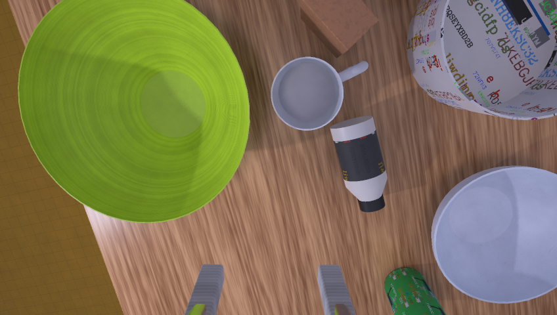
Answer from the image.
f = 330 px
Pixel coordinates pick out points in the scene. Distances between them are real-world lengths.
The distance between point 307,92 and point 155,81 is 187 mm.
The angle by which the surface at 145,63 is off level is 45 degrees.
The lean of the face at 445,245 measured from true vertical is 40 degrees.
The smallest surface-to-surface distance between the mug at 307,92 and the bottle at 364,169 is 13 mm.
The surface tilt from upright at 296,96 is 90 degrees.
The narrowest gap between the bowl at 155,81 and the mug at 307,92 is 27 mm.
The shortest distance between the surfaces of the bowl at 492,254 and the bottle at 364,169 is 53 mm.
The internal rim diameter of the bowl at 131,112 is 224 mm.
